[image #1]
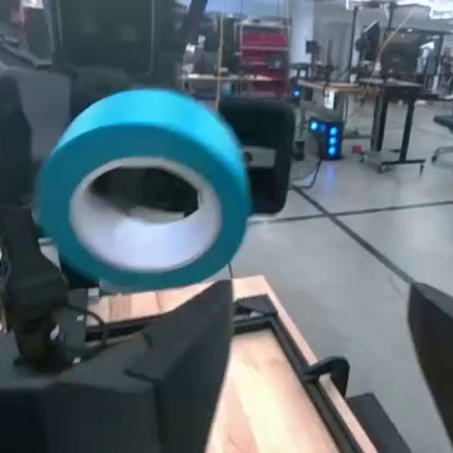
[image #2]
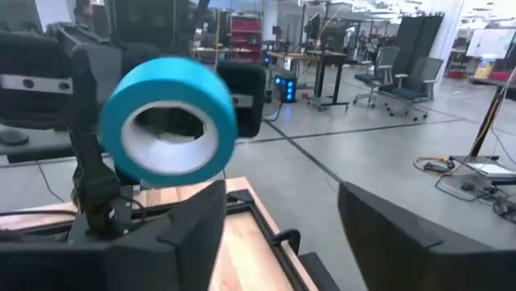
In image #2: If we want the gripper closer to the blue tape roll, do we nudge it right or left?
Left
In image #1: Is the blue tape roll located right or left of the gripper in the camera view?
Left
